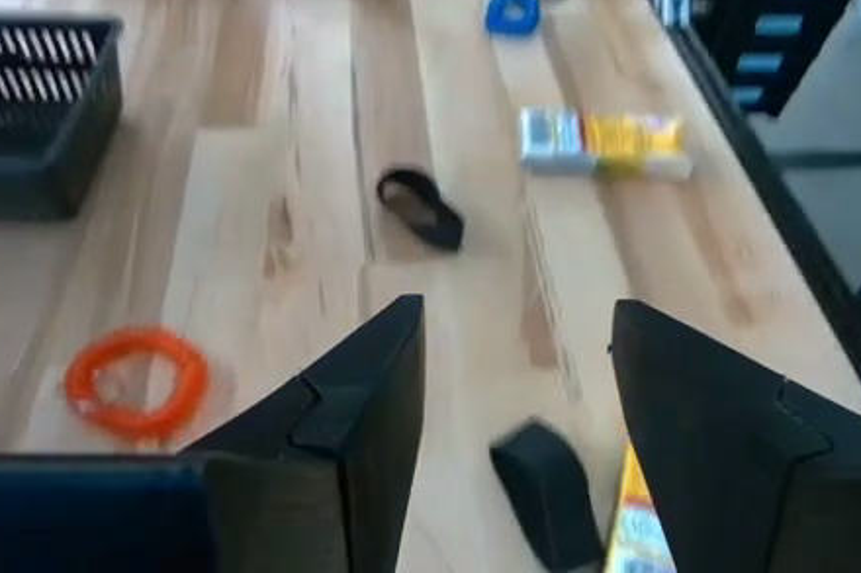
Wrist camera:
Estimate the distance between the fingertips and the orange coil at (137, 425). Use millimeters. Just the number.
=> 204
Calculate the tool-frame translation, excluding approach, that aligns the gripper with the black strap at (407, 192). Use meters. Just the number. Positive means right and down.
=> (-0.039, 0.042)
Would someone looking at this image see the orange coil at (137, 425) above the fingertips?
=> no
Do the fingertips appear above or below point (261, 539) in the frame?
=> above
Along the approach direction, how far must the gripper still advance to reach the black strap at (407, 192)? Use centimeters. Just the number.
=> 22.3
